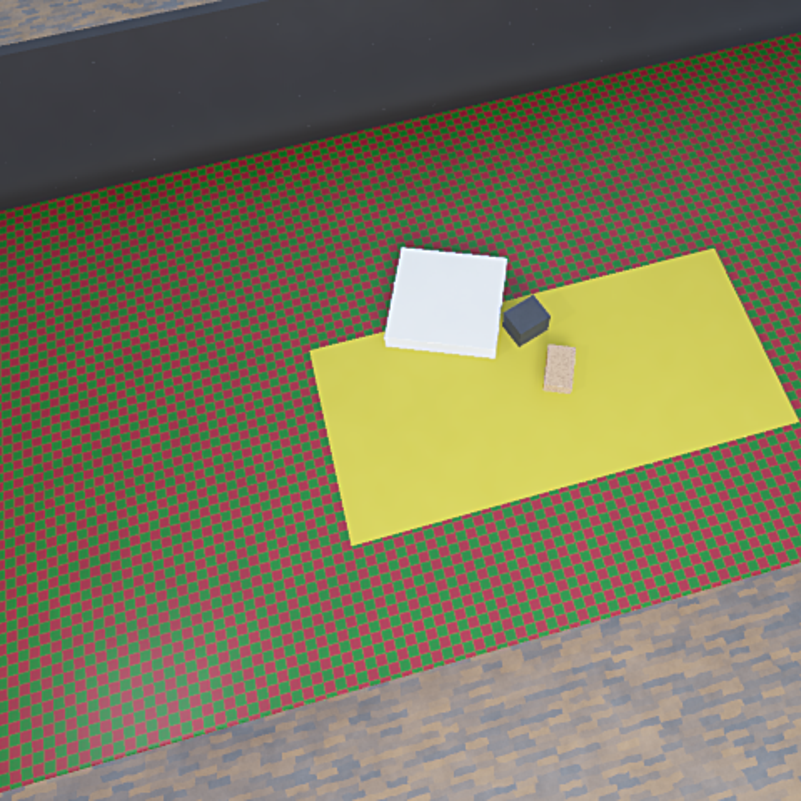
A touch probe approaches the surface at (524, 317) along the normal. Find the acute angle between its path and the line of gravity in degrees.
1

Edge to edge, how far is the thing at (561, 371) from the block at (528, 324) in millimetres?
27

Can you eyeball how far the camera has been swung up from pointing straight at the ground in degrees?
22

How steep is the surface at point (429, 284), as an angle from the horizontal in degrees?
0

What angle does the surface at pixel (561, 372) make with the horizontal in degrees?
0

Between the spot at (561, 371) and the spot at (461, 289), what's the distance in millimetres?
198

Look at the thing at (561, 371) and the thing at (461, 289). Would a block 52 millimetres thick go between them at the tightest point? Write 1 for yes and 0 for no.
1

